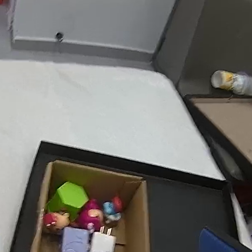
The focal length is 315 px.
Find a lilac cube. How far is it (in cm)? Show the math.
Location: (75, 243)
Endpoints: (59, 242), (89, 245)
Size in pixels = sqrt((89 - 59)^2 + (245 - 242)^2) = 30 px
Actual size: about 4.4 cm
Distance = focal length * actual size / size in pixels = 315 * 4.4 / 30 = 46.2 cm
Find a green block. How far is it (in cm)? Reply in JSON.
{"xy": [68, 195], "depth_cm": 49.0}
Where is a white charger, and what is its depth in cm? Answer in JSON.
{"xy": [102, 244], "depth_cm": 48.2}
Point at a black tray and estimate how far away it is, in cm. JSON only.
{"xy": [186, 209], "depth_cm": 61.1}
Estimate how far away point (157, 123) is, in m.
0.790
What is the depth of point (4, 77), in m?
0.770
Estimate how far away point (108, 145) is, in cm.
68.9
